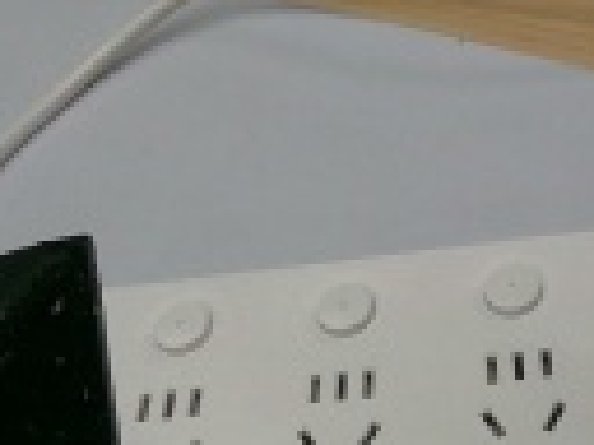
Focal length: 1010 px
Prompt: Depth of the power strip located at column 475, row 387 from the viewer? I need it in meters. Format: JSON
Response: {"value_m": 0.225}

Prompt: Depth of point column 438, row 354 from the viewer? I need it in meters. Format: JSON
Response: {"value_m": 0.234}

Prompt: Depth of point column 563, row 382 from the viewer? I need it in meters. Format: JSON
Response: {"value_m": 0.219}

